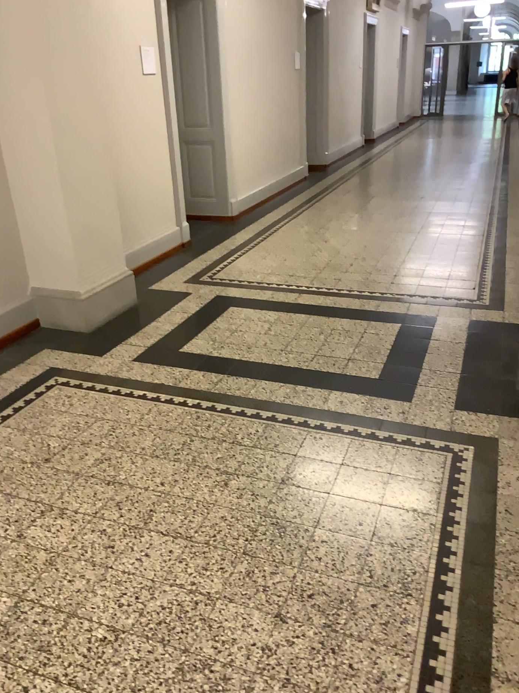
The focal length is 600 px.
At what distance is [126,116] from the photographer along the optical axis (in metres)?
4.60

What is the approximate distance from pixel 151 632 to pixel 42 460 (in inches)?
43.3

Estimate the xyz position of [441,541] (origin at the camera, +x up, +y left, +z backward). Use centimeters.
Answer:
(-68, -63, -207)

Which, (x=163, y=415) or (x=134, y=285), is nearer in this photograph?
(x=163, y=415)

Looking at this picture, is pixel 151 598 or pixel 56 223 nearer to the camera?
pixel 151 598

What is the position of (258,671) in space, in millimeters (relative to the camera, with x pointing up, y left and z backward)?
(-892, 3, -1644)

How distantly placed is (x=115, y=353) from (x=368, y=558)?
212 cm

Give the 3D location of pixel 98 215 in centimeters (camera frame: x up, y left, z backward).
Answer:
(86, 106, -394)

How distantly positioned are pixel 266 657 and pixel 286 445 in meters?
1.06

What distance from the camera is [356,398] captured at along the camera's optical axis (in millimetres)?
3018

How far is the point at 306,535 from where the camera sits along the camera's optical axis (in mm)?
2123

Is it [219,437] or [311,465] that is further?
[219,437]

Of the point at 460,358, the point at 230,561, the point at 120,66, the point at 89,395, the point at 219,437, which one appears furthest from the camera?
the point at 120,66

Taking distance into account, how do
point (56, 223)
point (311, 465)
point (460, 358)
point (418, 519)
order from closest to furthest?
1. point (418, 519)
2. point (311, 465)
3. point (460, 358)
4. point (56, 223)

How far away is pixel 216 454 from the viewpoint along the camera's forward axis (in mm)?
2600

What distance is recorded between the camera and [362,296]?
433 cm

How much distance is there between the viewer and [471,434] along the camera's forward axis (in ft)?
8.75

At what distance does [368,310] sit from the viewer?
409 centimetres

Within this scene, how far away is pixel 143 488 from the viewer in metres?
2.40

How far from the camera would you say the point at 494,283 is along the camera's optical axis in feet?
14.6

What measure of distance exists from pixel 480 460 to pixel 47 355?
2.50 metres

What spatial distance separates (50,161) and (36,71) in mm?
479

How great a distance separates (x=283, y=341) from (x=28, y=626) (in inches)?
87.8
